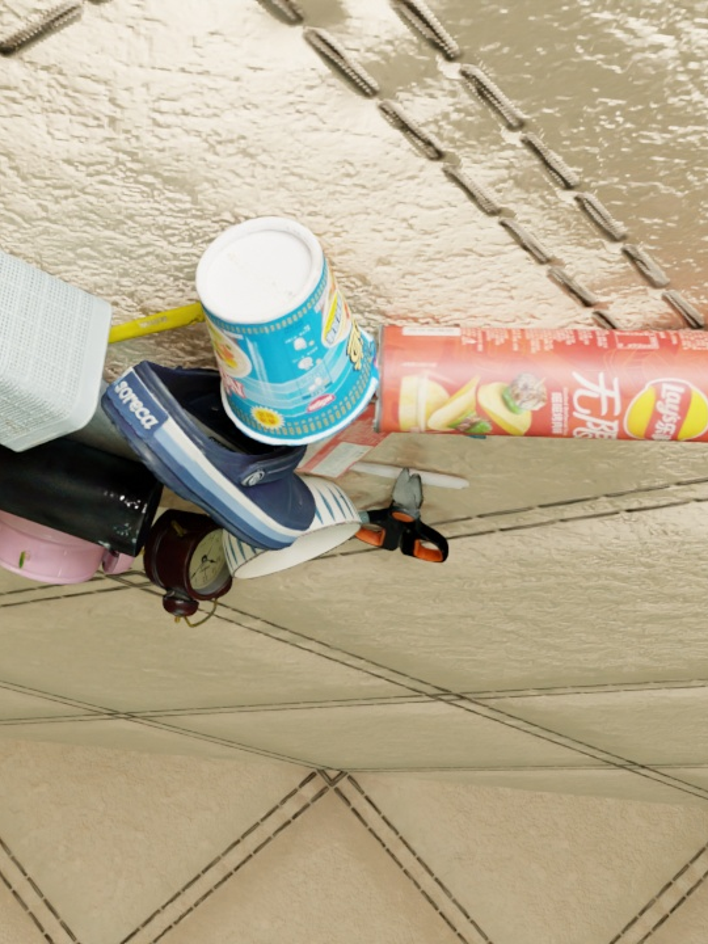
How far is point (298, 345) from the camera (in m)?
0.636
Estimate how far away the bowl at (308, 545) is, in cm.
100.1
